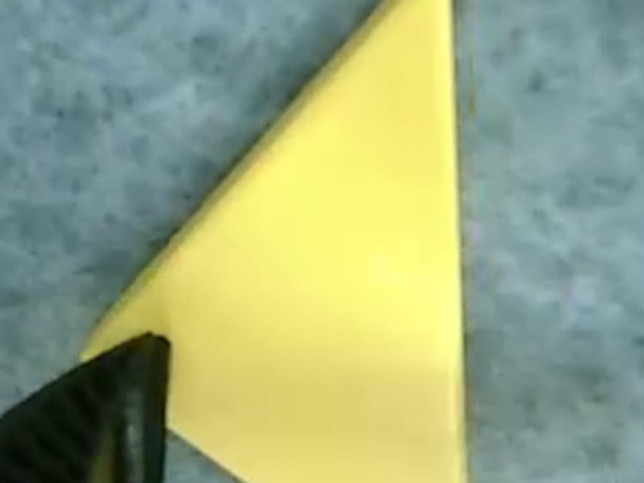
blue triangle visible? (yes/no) No.
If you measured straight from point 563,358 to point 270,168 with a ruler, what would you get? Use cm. 4.9 cm.
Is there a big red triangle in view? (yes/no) No.
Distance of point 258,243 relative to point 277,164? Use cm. 1.0 cm.
